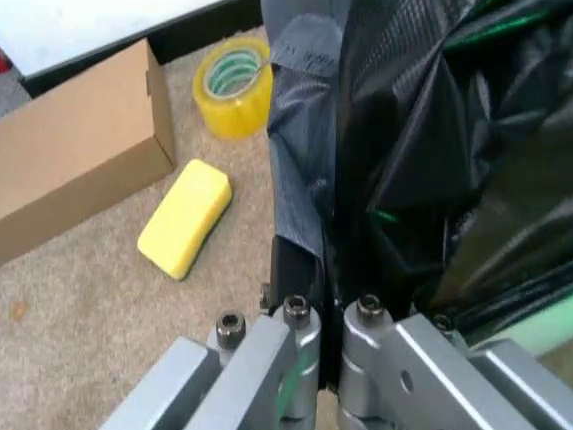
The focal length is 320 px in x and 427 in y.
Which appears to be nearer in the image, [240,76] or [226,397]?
[226,397]

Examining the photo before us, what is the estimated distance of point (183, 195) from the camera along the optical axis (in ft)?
1.296

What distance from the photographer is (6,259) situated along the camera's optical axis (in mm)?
453

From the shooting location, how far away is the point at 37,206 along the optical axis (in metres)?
0.421

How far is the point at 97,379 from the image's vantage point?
0.346 meters

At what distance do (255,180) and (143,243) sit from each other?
0.484ft

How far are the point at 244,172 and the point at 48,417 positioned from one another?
0.301 metres

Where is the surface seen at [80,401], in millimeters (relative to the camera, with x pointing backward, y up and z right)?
(-339, -150, -221)

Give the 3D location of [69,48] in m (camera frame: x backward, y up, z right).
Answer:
(-0.552, 0.215, -0.373)

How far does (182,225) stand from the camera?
0.378m

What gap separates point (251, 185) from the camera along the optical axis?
0.419 m

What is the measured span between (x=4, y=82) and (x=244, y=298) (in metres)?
0.732

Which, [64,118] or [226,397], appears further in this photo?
[64,118]

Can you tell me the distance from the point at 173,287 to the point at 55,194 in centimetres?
19.6

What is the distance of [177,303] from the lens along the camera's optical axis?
36.7 cm

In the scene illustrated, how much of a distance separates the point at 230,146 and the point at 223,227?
100 millimetres

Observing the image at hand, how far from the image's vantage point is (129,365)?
13.62 inches

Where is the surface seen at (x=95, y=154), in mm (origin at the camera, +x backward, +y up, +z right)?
(-426, 60, -253)

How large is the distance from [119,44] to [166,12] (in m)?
0.097

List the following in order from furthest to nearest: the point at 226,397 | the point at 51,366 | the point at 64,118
the point at 64,118 → the point at 51,366 → the point at 226,397

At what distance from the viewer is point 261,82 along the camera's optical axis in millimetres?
441

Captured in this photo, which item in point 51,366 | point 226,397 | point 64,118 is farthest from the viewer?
point 64,118
